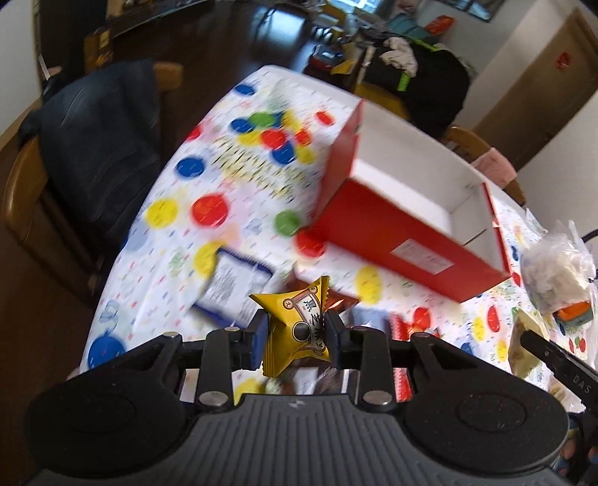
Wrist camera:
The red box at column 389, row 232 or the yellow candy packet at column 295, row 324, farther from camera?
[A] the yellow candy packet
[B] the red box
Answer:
[B] the red box
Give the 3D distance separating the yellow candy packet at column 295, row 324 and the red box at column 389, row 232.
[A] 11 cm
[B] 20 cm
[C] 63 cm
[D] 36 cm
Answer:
[B] 20 cm
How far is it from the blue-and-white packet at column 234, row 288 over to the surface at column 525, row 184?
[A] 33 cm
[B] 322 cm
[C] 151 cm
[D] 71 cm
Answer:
[C] 151 cm
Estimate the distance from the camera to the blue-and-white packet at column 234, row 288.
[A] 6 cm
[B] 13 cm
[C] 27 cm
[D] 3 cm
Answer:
[C] 27 cm
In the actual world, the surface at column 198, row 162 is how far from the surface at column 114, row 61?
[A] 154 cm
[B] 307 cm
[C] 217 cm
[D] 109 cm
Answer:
[C] 217 cm
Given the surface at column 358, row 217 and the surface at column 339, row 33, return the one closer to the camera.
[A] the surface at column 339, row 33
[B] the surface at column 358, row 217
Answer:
[B] the surface at column 358, row 217
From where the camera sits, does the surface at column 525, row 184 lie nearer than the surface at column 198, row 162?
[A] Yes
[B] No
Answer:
[B] No
